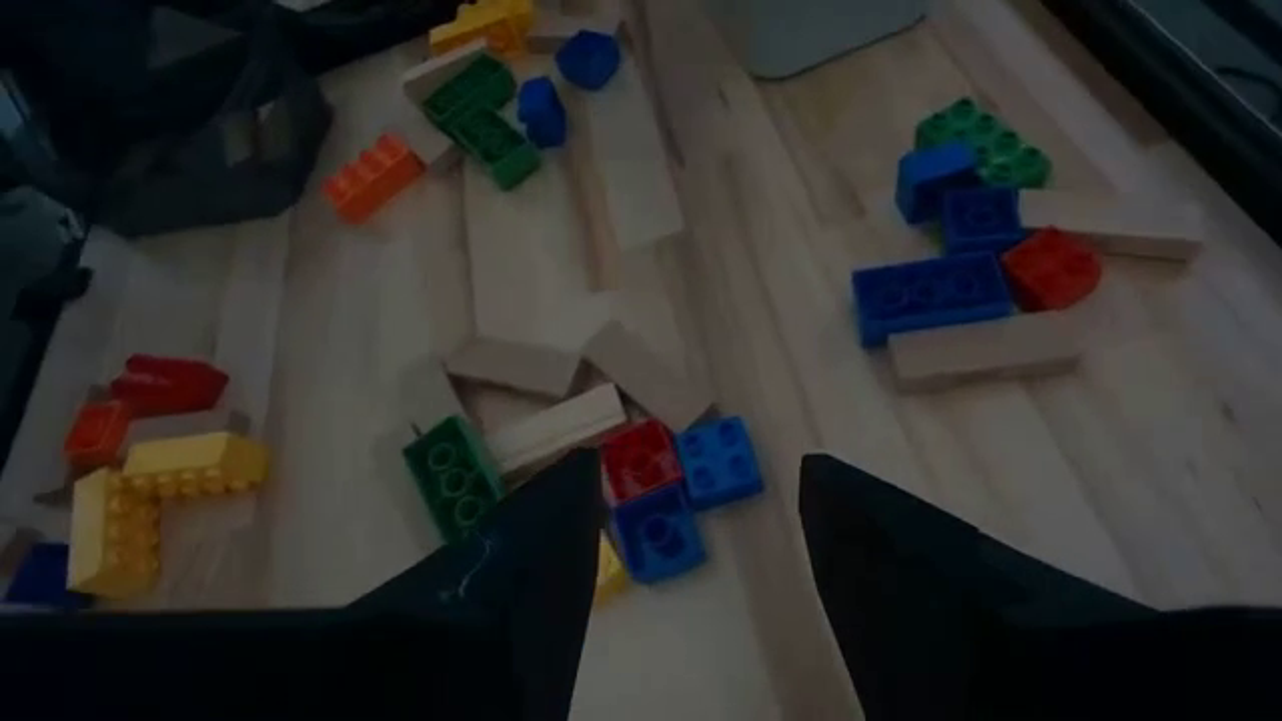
The gripper's maximum opening is 5 cm. Is the small red block at (1052, 267) narrow enough to go between the fingers?

yes

Which way must the blue brick at (656, 529) move to reach the blue block at (942, 291), left or right?

right

Relative to the small red block at (1052, 267), tell me if the blue brick at (656, 529) is right or left in the image.

left

